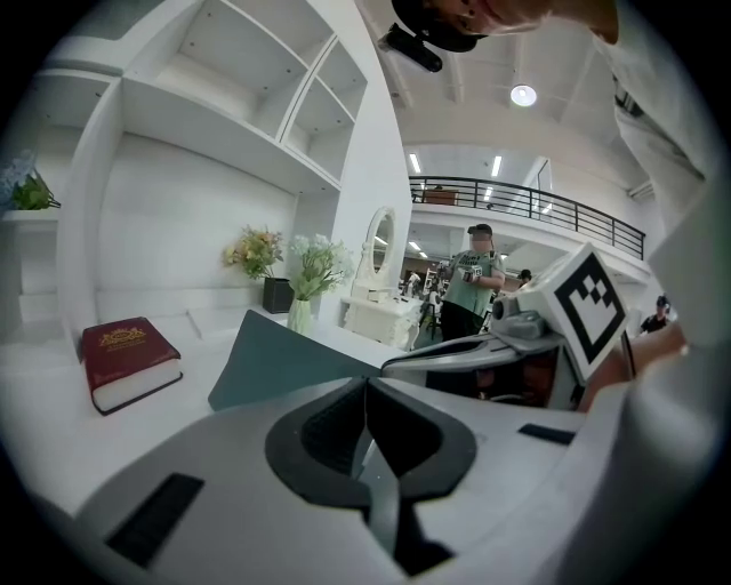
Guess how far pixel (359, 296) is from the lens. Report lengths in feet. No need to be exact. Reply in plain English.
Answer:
The z-distance from the camera to pixel (359, 296) is 4 feet.
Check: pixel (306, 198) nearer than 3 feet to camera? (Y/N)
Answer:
Y.
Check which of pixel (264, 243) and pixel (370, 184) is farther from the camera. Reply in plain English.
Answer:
Checking pixel (264, 243) against pixel (370, 184), the farther from the camera turns out to be pixel (370, 184).
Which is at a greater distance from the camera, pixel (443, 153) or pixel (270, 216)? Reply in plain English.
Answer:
Of the pair pixel (443, 153) and pixel (270, 216), the one farther out is pixel (443, 153).
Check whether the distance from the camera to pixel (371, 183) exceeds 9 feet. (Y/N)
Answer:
N.
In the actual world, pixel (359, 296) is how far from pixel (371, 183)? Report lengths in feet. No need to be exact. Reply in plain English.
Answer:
In the real scene, pixel (359, 296) and pixel (371, 183) are separated by 3 feet, point to point.
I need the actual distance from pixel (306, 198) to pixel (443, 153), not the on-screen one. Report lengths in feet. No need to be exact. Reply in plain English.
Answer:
A string stretched from pixel (306, 198) to pixel (443, 153) would measure 18 feet.
